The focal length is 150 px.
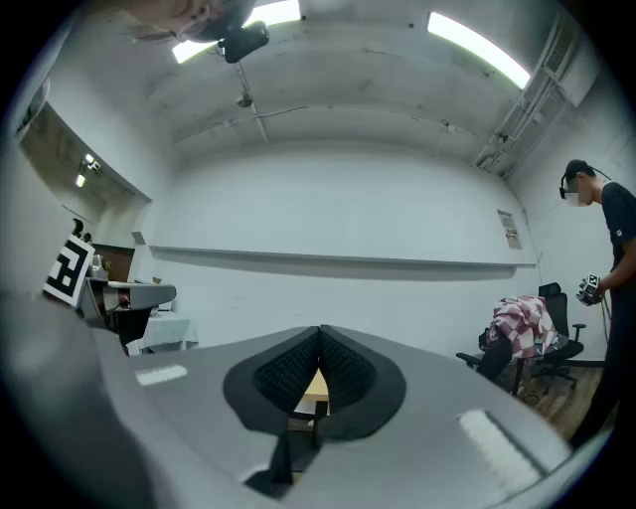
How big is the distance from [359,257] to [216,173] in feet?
6.957

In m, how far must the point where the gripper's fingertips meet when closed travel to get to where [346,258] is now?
1.157

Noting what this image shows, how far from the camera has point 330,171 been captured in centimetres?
147.2

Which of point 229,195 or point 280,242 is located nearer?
point 280,242

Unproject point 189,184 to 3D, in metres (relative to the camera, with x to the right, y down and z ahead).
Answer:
(-1.927, -1.003, 1.688)

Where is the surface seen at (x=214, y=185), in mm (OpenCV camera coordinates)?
(-1349, -855, 1592)

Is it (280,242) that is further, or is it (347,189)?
(347,189)

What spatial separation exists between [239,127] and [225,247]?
1.608 meters

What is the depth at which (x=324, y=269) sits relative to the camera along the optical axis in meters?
1.299

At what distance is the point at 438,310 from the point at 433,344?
0.305m

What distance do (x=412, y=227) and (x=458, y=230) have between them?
21.17 inches

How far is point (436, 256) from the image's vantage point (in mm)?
1097

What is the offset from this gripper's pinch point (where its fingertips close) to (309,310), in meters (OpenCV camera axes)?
(-0.079, 0.433, 1.093)

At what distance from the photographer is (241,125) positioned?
1.471m

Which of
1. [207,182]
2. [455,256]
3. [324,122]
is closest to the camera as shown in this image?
[455,256]

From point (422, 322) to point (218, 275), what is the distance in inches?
78.14

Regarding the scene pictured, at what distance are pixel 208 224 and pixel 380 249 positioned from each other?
173.2 cm

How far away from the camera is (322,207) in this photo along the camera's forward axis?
1.328 metres

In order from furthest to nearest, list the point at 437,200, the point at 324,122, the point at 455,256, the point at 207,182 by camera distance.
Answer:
the point at 207,182, the point at 324,122, the point at 437,200, the point at 455,256

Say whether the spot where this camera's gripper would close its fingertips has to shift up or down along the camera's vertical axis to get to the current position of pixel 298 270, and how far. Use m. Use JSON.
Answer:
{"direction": "down", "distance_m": 0.112}

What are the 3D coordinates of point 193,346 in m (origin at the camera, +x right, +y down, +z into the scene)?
(-1.310, 0.975, 1.124)

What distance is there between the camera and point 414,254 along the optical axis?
1.124m

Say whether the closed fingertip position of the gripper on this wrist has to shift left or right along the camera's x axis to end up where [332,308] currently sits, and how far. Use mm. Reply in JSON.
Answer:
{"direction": "right", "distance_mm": 110}

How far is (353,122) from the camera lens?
142.7 centimetres

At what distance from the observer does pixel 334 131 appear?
5.163 feet

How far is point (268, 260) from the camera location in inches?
53.68

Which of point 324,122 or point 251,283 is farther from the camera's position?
point 324,122
